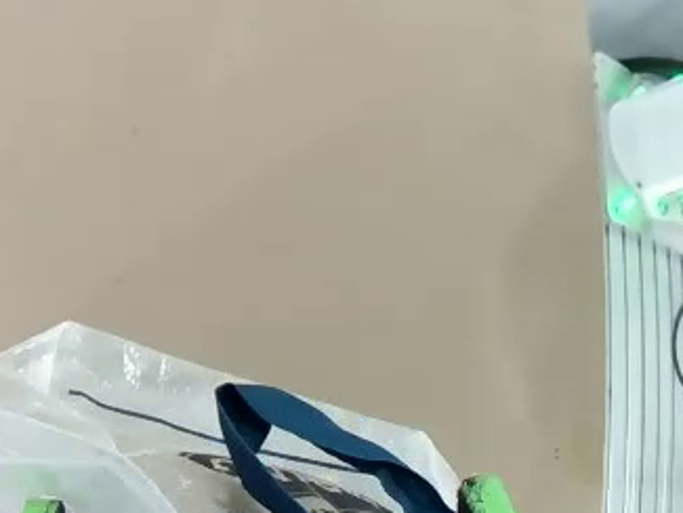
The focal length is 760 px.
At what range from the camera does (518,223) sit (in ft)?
1.85

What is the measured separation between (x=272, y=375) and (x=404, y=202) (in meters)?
0.16

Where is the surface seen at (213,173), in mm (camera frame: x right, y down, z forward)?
(-75, -49, 441)

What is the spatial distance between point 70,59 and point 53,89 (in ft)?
0.07

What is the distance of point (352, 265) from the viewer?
474 millimetres

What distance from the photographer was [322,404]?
438mm

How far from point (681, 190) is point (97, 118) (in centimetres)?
70.5

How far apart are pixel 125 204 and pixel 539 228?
319 mm

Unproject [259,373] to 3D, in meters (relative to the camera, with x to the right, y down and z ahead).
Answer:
(-0.046, 0.065, 0.422)

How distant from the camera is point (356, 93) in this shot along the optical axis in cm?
51.5

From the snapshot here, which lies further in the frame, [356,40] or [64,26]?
[356,40]

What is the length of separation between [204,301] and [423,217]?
0.565 ft

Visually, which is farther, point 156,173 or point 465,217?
point 465,217

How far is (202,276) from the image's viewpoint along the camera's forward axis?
42.0 cm

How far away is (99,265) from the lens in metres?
0.39

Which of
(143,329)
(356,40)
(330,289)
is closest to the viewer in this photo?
(143,329)

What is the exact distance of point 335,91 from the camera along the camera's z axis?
50.5cm

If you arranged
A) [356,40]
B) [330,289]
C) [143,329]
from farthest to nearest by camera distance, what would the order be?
1. [356,40]
2. [330,289]
3. [143,329]

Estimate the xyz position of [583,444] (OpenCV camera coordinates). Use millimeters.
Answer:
(183, 139, 542)

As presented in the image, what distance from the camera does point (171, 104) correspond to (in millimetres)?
438

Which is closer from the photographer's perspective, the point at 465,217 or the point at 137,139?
the point at 137,139

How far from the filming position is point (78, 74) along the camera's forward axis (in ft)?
1.35

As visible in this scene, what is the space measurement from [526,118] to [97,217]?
36.2cm
